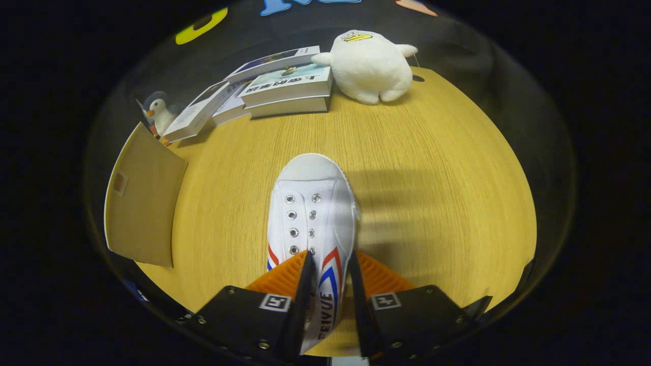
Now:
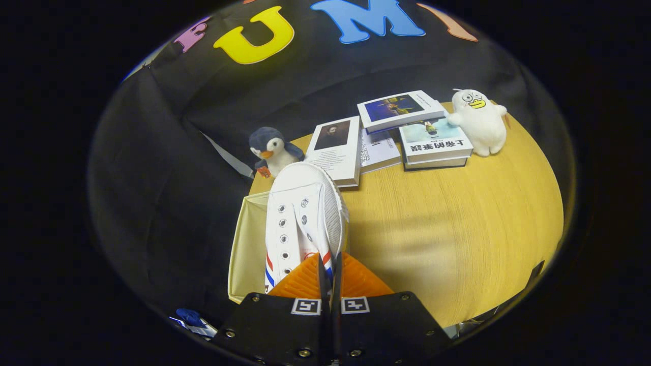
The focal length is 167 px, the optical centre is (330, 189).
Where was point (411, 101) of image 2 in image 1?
[292, 53]
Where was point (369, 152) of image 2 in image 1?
[226, 104]
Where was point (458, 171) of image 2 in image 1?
[314, 118]
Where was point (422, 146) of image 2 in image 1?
[259, 87]
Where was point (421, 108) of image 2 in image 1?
[293, 55]
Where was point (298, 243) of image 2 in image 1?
moved
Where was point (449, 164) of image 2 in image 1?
[304, 110]
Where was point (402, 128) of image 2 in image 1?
[260, 75]
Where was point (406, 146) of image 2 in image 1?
[246, 89]
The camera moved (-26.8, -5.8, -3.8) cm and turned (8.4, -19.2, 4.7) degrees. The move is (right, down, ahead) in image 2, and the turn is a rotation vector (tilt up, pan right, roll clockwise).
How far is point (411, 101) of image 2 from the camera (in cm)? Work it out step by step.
Match in image 1: (292, 53)
Lens distortion: too large to triangulate
Depth ~ 39.4 cm
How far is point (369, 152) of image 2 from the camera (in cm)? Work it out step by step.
Match in image 1: (226, 104)
Lens distortion: too large to triangulate
Depth ~ 45.0 cm
